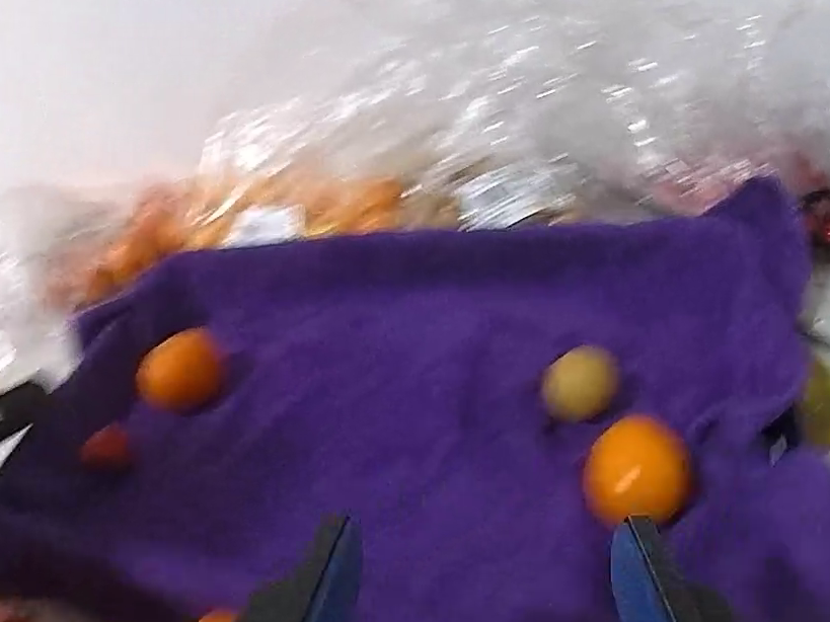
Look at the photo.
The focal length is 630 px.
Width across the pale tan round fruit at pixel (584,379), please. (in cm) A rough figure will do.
3
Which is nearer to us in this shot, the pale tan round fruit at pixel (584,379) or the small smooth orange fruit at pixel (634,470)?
small smooth orange fruit
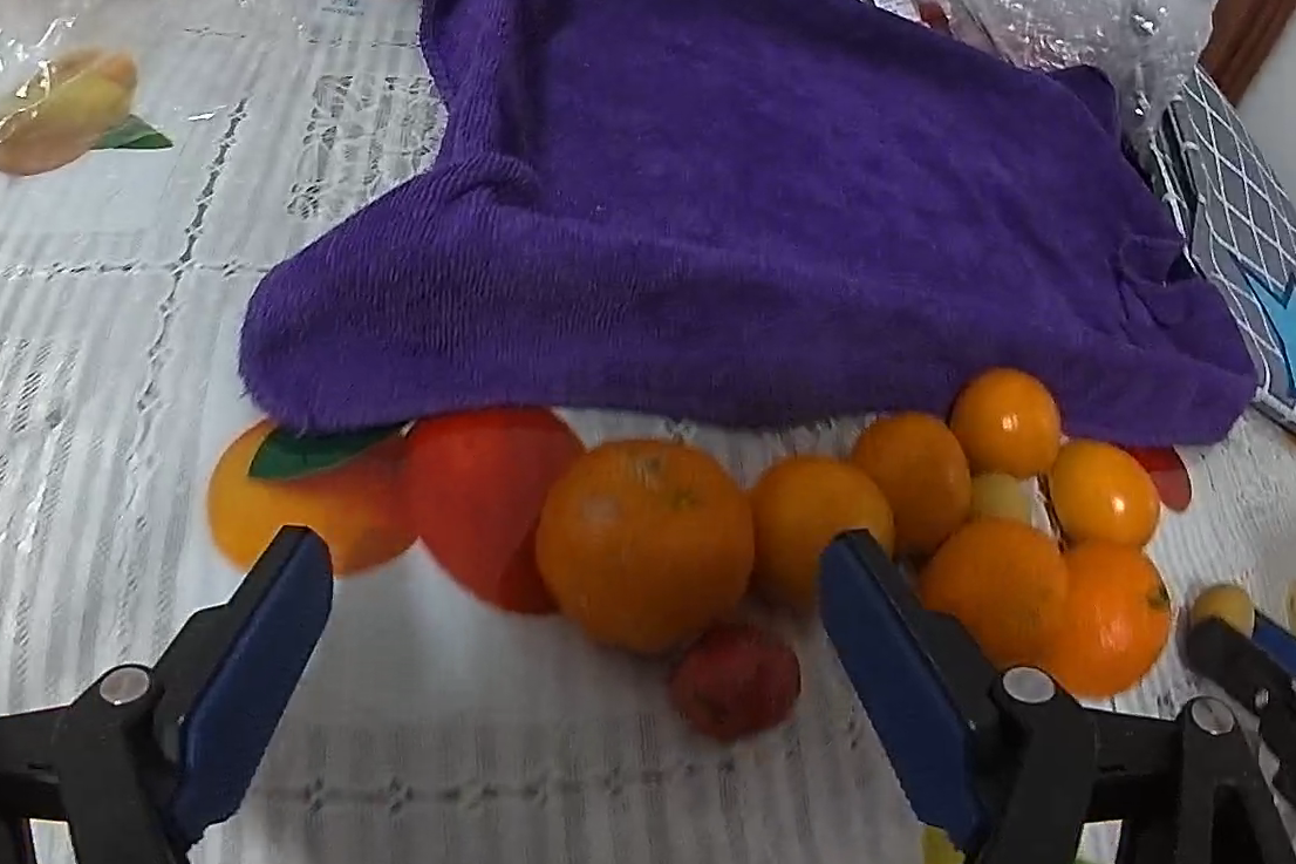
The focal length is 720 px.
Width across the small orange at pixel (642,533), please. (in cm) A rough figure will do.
4
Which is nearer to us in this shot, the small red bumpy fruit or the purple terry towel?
small red bumpy fruit
